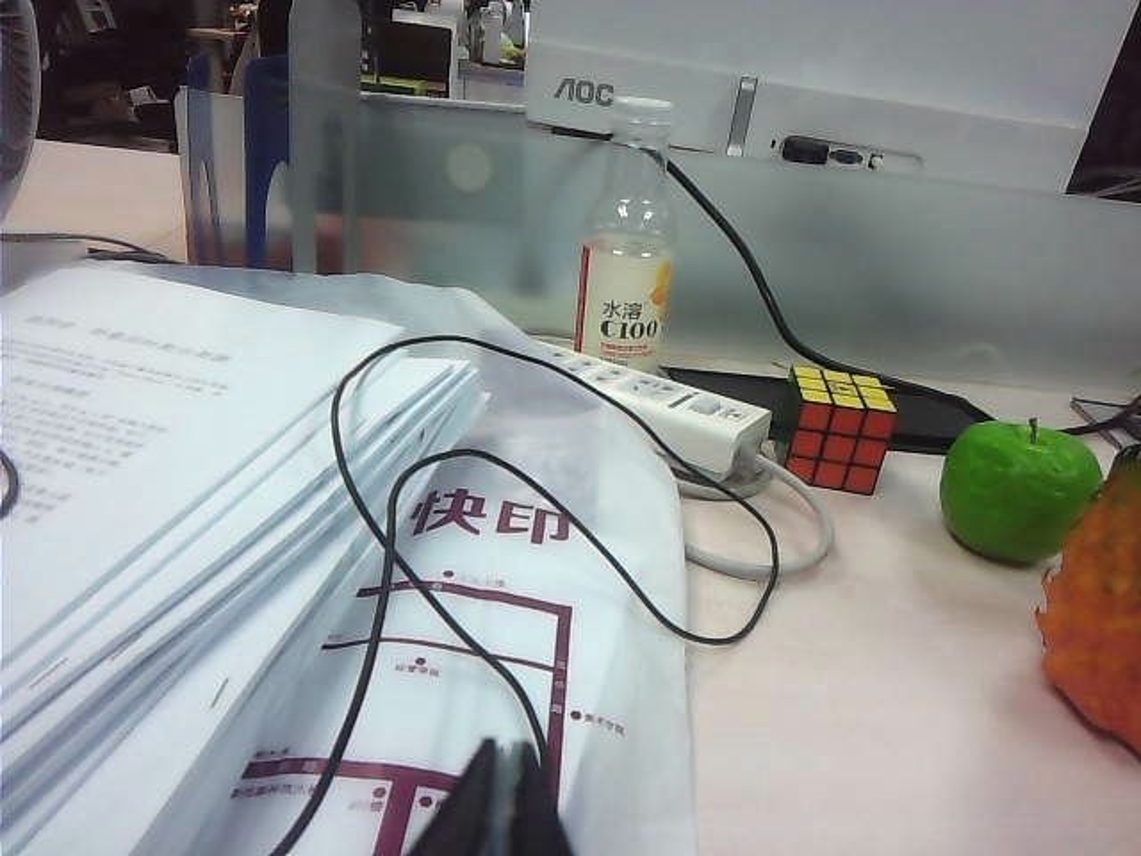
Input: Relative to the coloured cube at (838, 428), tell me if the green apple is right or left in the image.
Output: Right
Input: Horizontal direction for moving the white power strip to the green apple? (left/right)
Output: Right
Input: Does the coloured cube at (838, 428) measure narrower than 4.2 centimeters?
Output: No
